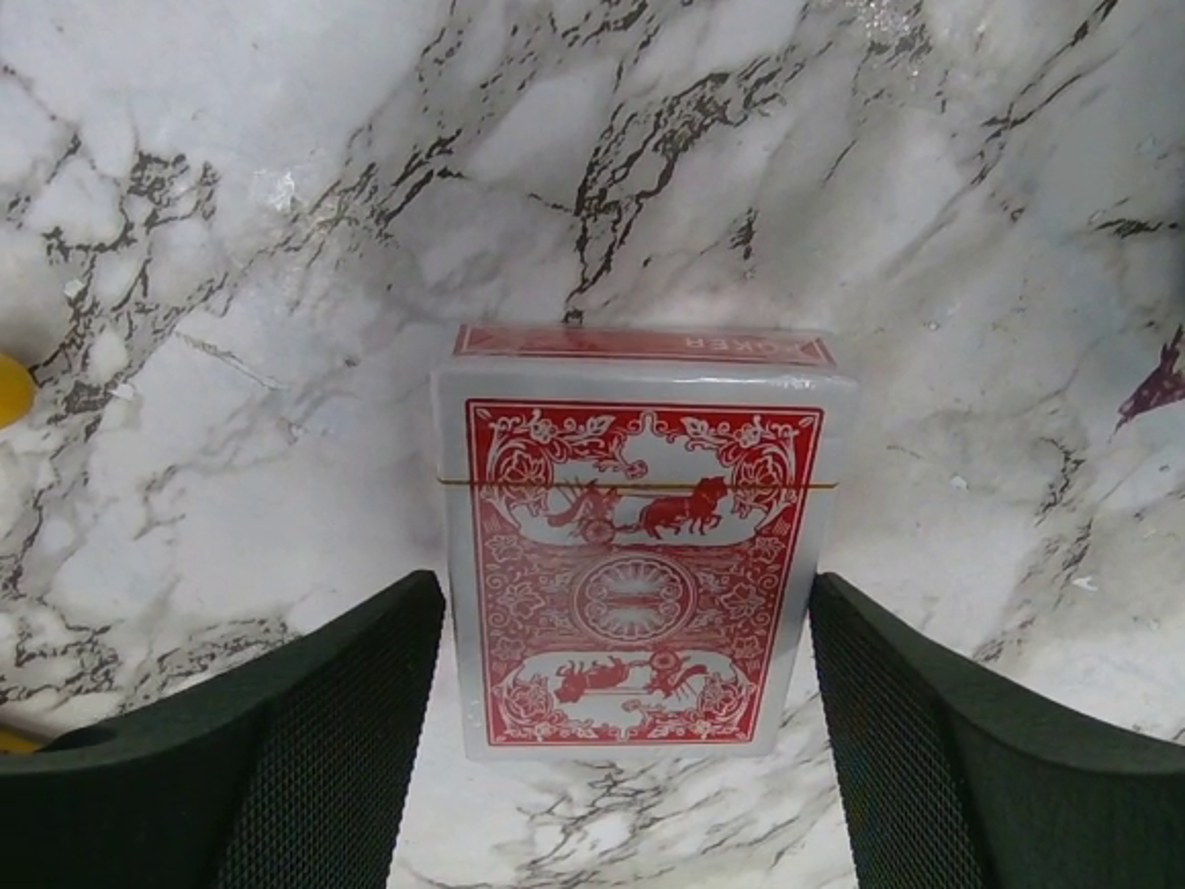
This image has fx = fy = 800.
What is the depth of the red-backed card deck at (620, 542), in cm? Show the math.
Actual size ≈ 6.3 cm
Endpoints: (448, 542), (820, 542)
Size in the image = 820 - 448 = 372 px
Distance = focal length × actual size / size in the image = 800 × 6.3 / 372 = 13.5 cm
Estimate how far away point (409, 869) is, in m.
0.22
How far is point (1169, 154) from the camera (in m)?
0.12
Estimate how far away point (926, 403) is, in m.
0.15
